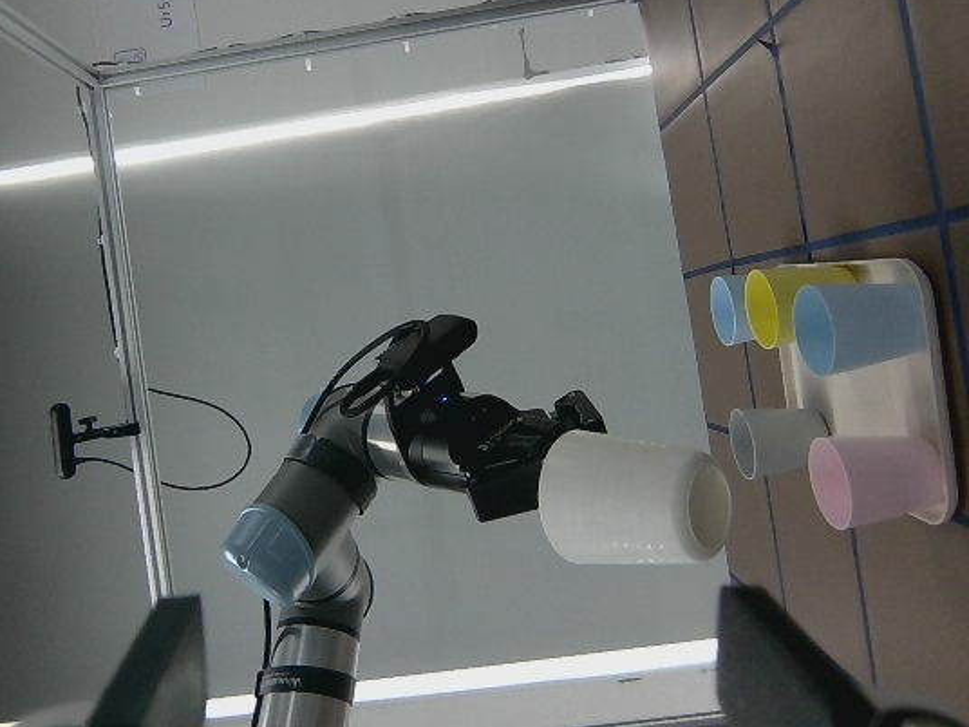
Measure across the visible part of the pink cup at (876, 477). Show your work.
Physical span ≈ 6.6 cm
Endpoints: (872, 437), (881, 520)
Apparent span = √((881 - 872)² + (520 - 437)²) = 83 px
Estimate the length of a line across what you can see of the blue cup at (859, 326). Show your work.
Physical span ≈ 6.5 cm
Endpoints: (858, 284), (861, 366)
Apparent span = √((861 - 858)² + (366 - 284)²) = 82 px
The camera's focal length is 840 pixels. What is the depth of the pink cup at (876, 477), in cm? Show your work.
Depth = focal length · physical span / apparent span = 840 · 6.6 / 83 = 66.8 cm
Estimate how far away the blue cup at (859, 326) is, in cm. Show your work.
Depth = focal length · physical span / apparent span = 840 · 6.5 / 82 = 66.6 cm
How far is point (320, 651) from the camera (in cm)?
72.4
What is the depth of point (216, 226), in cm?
267.2
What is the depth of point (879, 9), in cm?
67.4
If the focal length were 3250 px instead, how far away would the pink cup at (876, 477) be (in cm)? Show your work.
Depth = focal length · physical span / apparent span = 3250 · 6.6 / 83 = 258.4 cm
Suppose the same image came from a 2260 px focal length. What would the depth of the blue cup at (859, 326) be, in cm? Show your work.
Depth = focal length · physical span / apparent span = 2260 · 6.5 / 82 = 179.1 cm
